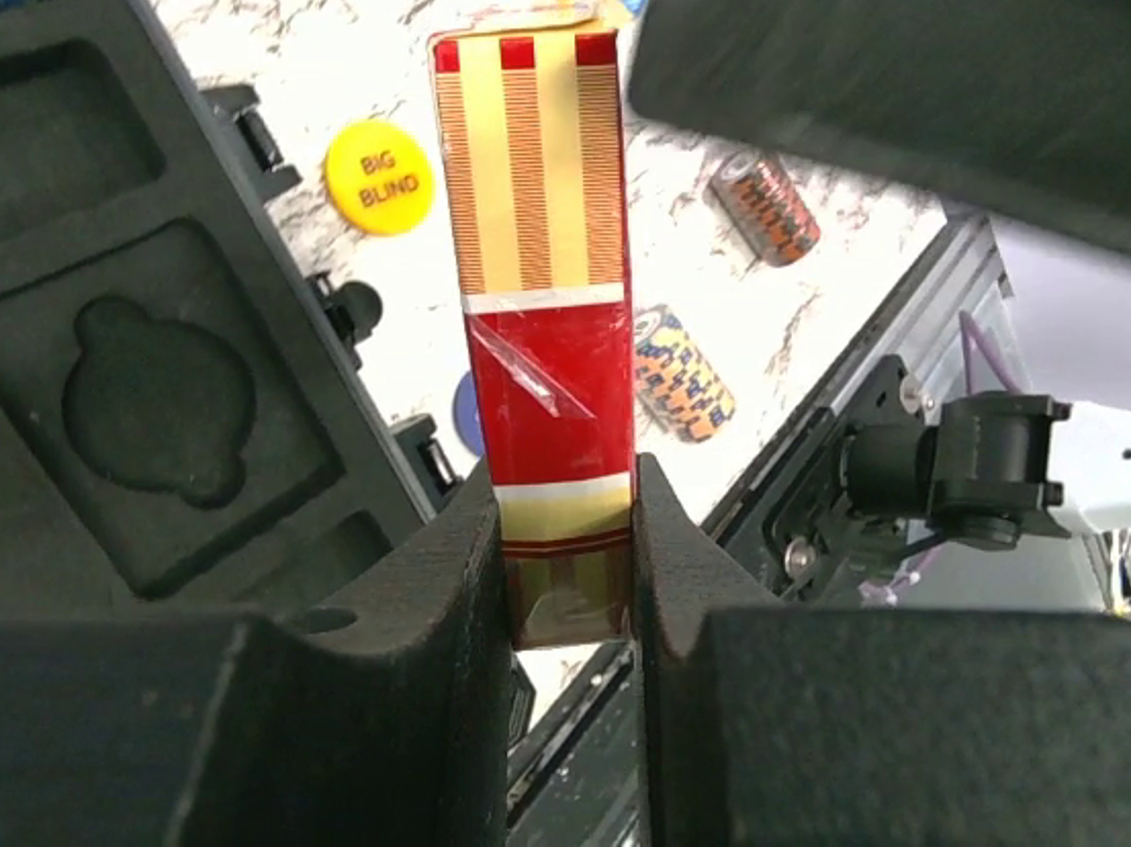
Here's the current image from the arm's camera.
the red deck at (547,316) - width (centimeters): 2.1
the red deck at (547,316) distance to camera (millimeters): 101
